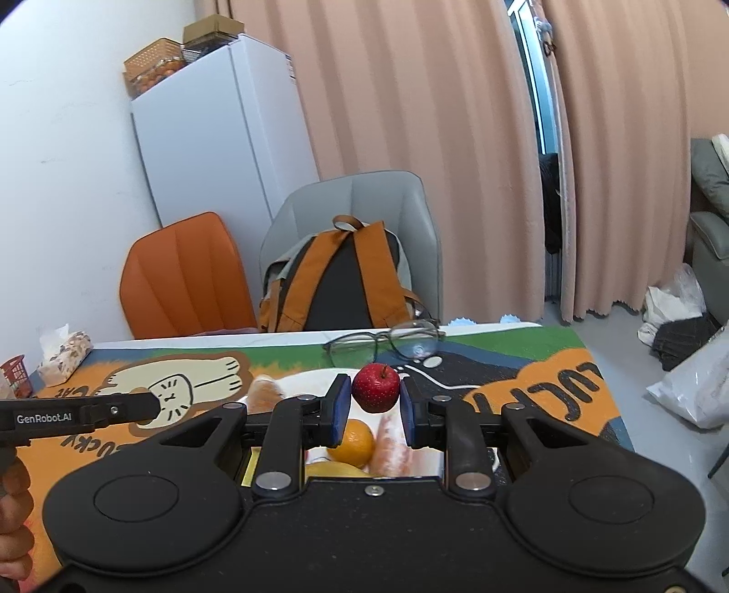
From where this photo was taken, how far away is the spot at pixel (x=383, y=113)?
about 1.232 m

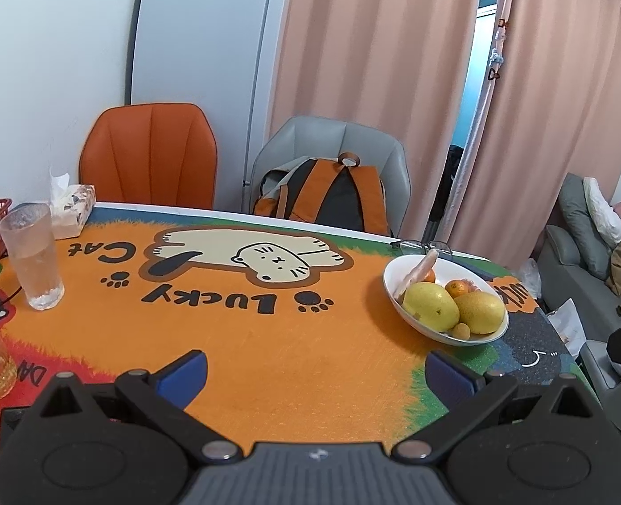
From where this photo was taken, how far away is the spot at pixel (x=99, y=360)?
about 0.296 m

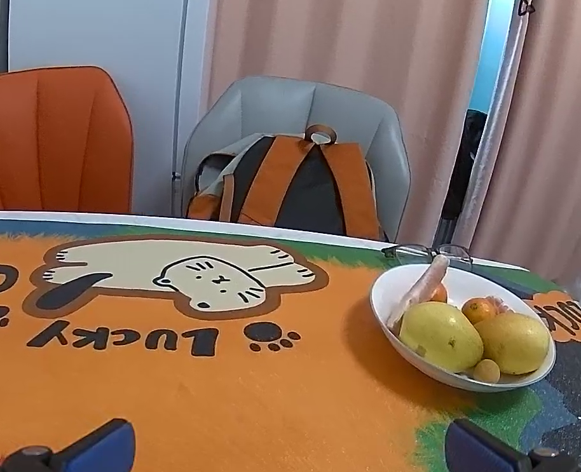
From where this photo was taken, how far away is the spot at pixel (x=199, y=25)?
about 1.071 m

